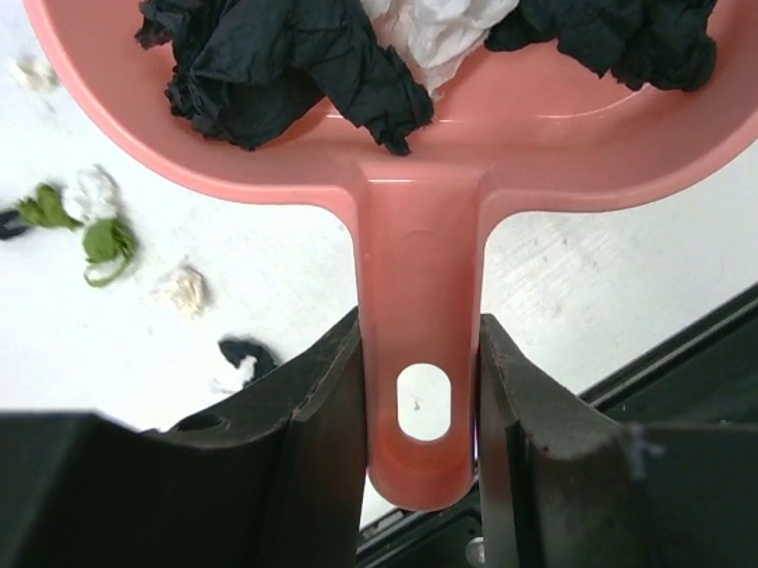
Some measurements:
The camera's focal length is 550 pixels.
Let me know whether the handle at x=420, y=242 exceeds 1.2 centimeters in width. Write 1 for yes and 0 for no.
1
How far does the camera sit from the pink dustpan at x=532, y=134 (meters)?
It's about 0.126 meters away.
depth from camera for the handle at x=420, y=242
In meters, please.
That's 0.112 meters.
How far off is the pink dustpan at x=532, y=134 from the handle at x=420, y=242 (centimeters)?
Straight line: 3.8 centimeters.
